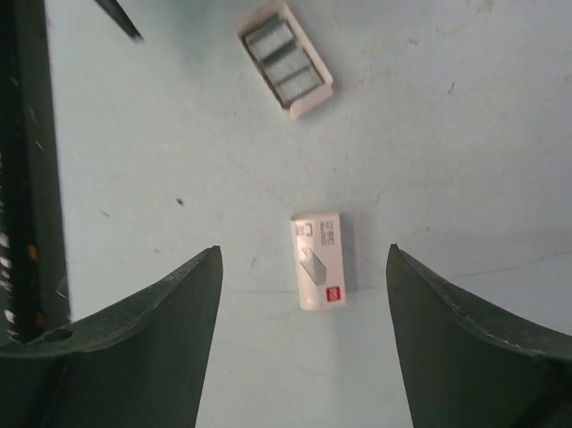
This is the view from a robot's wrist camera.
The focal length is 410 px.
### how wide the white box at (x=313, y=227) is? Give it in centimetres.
Approximately 2.7 centimetres

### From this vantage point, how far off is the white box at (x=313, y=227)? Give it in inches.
Approximately 9.2 inches

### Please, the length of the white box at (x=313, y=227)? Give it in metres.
Approximately 0.055 metres

